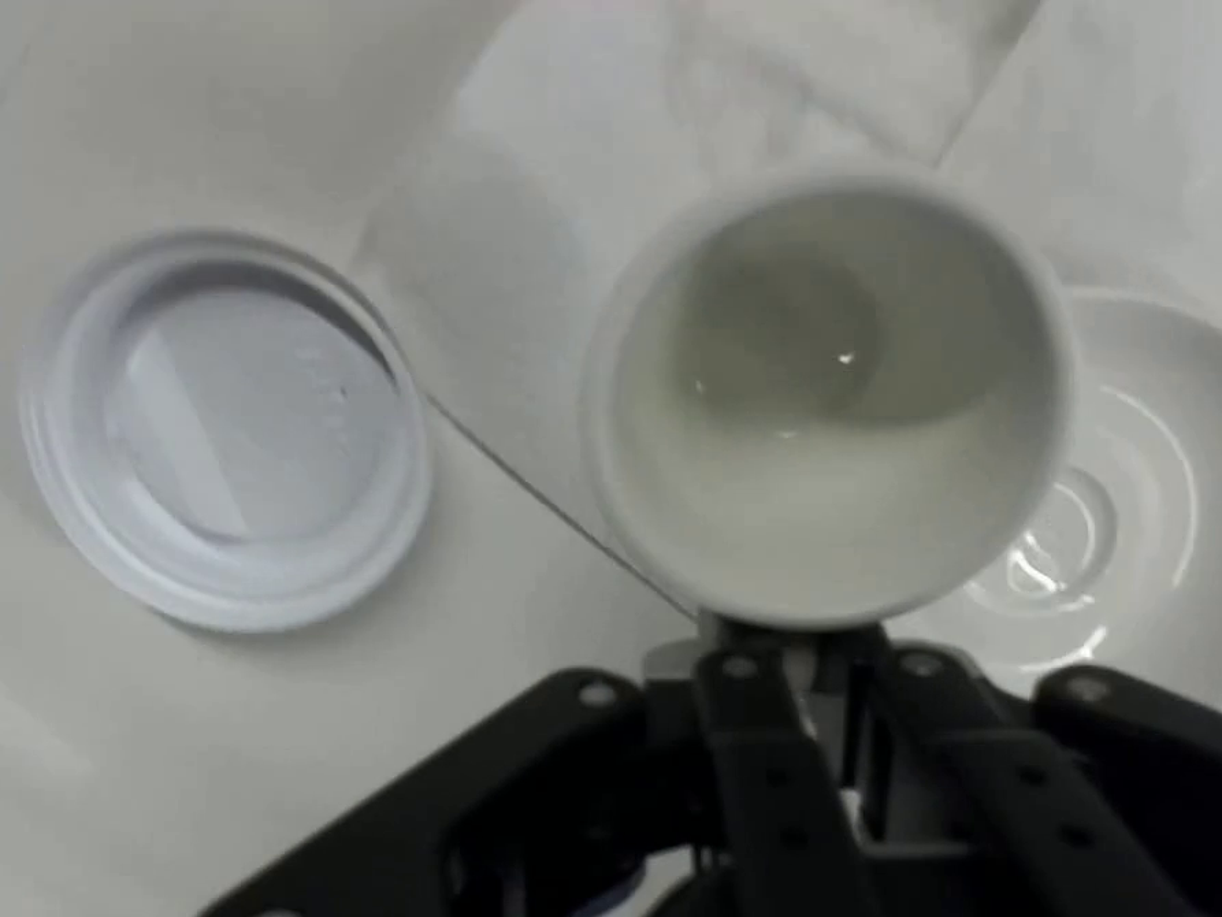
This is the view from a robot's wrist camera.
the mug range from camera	0.159 m
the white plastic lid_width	0.092 m
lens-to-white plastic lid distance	0.240 m
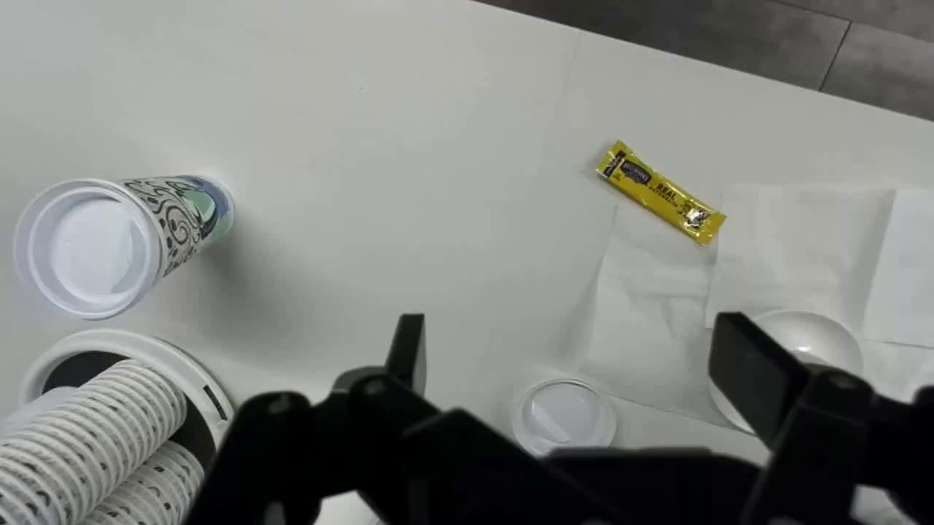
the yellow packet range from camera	0.414 m
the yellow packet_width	0.026 m
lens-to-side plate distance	0.427 m
